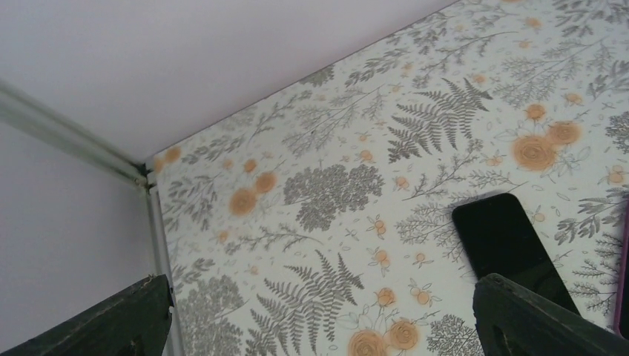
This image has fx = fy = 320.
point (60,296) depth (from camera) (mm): 328
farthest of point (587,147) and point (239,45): point (239,45)
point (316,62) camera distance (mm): 497
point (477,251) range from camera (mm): 335
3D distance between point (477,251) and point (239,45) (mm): 382
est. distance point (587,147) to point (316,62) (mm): 365
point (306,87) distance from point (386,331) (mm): 349
